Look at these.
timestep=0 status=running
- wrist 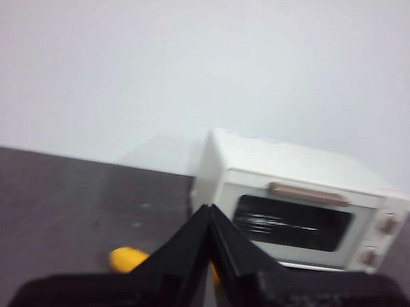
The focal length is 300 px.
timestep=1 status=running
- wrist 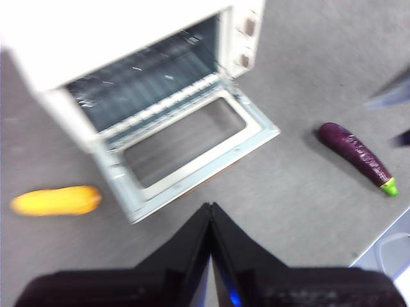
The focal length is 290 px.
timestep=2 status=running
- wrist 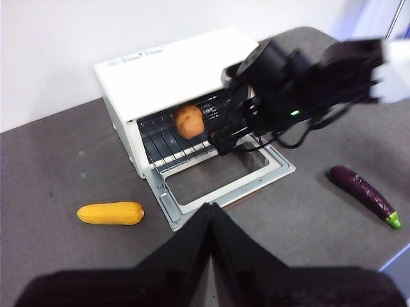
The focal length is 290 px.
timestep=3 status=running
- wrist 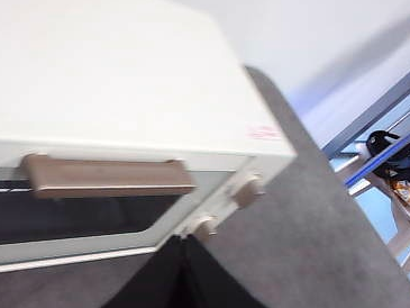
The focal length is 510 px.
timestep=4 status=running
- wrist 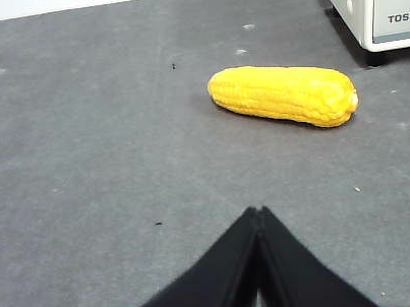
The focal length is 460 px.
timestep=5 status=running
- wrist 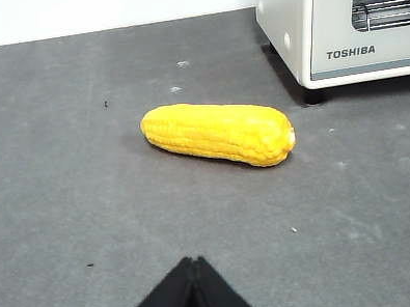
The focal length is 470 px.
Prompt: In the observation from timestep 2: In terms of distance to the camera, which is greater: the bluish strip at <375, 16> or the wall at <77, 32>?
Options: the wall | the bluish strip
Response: the bluish strip

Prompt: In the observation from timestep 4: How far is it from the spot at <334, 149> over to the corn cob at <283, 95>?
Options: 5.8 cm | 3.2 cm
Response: 5.8 cm

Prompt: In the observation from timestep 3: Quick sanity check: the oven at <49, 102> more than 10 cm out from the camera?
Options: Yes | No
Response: Yes

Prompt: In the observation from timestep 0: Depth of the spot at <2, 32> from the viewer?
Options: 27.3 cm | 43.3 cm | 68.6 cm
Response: 68.6 cm

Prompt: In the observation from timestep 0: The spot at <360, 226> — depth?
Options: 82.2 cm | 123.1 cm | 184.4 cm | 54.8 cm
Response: 54.8 cm

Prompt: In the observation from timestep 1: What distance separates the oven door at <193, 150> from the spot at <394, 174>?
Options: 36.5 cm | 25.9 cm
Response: 36.5 cm

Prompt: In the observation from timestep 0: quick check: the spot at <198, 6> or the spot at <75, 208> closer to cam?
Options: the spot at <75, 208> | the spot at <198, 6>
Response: the spot at <75, 208>

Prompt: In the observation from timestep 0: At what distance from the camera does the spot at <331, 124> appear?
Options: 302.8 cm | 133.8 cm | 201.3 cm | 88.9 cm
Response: 88.9 cm

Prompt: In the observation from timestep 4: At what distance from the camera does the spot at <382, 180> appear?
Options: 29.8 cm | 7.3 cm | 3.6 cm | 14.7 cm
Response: 29.8 cm

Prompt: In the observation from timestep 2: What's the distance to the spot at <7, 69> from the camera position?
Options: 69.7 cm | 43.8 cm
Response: 69.7 cm

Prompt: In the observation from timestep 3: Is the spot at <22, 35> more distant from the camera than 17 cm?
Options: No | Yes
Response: Yes

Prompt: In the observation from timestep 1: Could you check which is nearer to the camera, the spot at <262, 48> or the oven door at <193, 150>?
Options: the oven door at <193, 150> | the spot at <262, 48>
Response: the oven door at <193, 150>

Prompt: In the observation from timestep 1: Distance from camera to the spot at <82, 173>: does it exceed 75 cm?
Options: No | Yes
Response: No

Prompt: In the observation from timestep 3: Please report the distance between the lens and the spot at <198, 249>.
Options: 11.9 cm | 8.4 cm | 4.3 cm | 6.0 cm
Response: 11.9 cm

